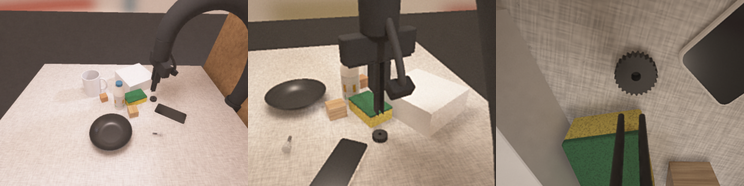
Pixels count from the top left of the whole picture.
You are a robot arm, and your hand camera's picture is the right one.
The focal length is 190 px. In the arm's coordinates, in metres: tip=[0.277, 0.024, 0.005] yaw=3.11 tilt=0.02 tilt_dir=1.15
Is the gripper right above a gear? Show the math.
Gear: at (637, 80)
Going straight down, the gripper lands at: (632, 89)
Gap right in the picture ~ 0.004 m
Gap up in the picture ~ 0.007 m
Picture right, in the arm's axes = (cos(yaw), sin(yaw)) = (cos(3.11), sin(3.11)) = (-1.000, 0.032)
Picture up, in the arm's axes = (-sin(yaw), cos(yaw)) = (-0.032, -1.000)
Move = gap right * picture right + gap up * picture up = 0.004 * (-1.000, 0.032) + 0.007 * (-0.032, -1.000) = (-0.004, -0.007) m
Goal = tip + move = (0.277, 0.024) + (-0.004, -0.007) = (0.273, 0.017) m
Length of the move = sqrt((-0.004)**2 + (-0.007)**2) = 0.008 m
Lined up (within 0.02 m)? 0.008 < 0.02, so yes
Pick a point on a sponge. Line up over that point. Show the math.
Sponge: at (597, 158)
Going straight down, the gripper lands at: (632, 89)
Gap right in the picture ~ -0.030 m
Gap up in the picture ~ -0.055 m
Picture right, in the arm's axes = (cos(yaw), sin(yaw)) = (cos(3.11), sin(3.11)) = (-1.000, 0.032)
Picture up, in the arm's axes = (-sin(yaw), cos(yaw)) = (-0.032, -1.000)
Move = gap right * picture right + gap up * picture up = -0.030 * (-1.000, 0.032) + (-0.055) * (-0.032, -1.000) = (0.032, 0.054) m
Goal = tip + move = (0.277, 0.024) + (0.032, 0.054) = (0.309, 0.078) m
Length of the move = sqrt(0.032**2 + 0.054**2) = 0.063 m
Lined up before moving (within 0.02 m)? 0.063 >= 0.02, so no
